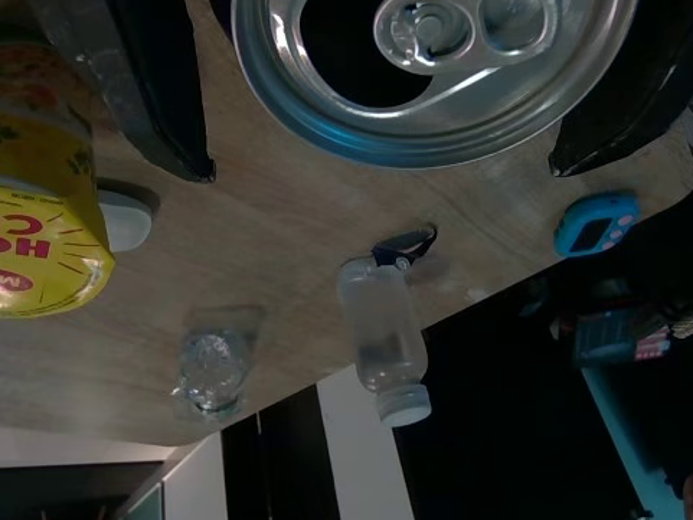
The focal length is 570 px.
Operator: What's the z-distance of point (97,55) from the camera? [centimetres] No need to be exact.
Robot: The z-distance from the camera to point (97,55) is 7 centimetres.
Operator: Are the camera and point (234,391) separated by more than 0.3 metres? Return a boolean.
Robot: true
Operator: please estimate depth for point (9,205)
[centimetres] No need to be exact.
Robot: Along the camera's viewing axis, point (9,205) is 20 centimetres out.
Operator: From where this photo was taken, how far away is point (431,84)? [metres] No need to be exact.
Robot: In this image, the depth of point (431,84) is roughly 0.08 metres.
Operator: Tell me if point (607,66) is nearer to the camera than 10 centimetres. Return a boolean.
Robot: true
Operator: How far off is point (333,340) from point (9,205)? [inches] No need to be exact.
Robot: Point (9,205) and point (333,340) sit about 18 inches from each other.
